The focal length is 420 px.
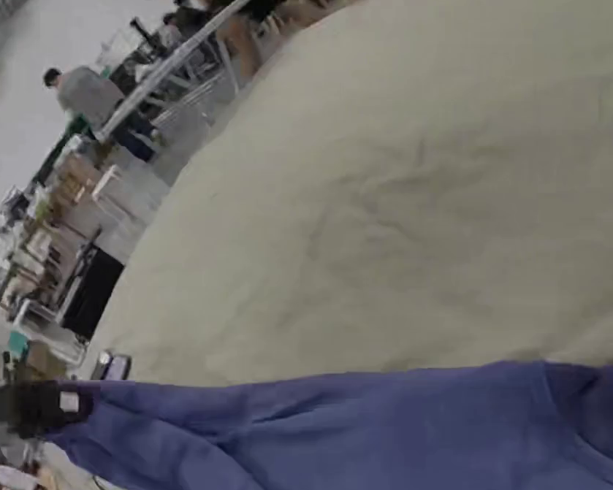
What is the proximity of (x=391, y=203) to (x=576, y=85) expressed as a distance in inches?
10.52

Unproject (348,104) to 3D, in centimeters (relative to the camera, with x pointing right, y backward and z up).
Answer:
(6.2, -73.2, 25.4)

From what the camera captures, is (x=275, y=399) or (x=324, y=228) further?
(x=324, y=228)

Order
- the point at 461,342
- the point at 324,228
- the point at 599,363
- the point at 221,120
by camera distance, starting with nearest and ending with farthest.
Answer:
the point at 599,363 → the point at 461,342 → the point at 324,228 → the point at 221,120

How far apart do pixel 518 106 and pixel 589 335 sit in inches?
12.46

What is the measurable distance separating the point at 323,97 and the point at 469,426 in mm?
728

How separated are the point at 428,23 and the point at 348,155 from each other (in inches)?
17.16

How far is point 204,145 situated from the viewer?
120.2cm

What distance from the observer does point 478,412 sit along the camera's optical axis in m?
0.248

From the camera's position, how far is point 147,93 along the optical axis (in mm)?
1220

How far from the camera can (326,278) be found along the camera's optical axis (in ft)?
1.522

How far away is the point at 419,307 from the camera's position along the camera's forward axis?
354mm

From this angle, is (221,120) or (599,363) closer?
(599,363)

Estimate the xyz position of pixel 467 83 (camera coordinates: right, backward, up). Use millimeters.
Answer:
(210, -540, 239)

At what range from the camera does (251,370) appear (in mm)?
459

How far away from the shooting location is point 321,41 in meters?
1.175

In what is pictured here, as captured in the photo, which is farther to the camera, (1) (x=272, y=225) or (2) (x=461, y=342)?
(1) (x=272, y=225)

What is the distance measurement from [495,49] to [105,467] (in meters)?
0.766

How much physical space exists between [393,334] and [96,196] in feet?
11.248

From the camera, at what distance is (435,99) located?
22.09 inches

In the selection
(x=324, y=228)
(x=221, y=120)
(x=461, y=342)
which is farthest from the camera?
(x=221, y=120)

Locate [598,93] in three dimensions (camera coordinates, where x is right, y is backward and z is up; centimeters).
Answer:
(30.8, -37.4, 19.3)

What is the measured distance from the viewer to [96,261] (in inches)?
72.32
